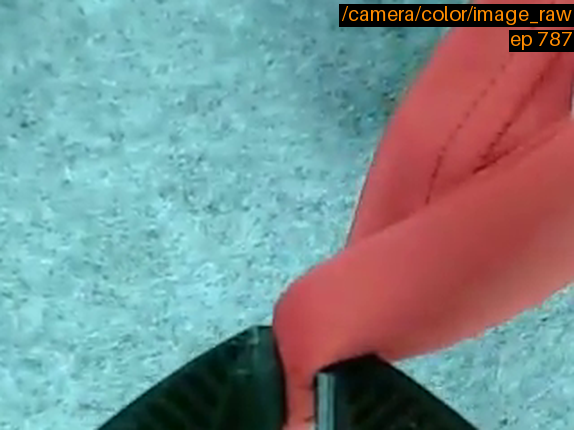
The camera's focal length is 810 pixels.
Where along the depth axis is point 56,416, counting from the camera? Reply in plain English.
The depth is 18.8 cm.
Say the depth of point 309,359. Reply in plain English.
Looks like 13.1 cm.
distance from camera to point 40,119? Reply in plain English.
The camera is 15.3 cm from point 40,119.
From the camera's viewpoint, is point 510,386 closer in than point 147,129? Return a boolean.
False
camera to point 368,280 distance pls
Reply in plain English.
13.6 cm.
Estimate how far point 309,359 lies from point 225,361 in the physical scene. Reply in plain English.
It's about 1.5 cm.
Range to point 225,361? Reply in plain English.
The camera is 12.4 cm from point 225,361.
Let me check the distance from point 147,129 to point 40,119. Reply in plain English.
1.9 cm
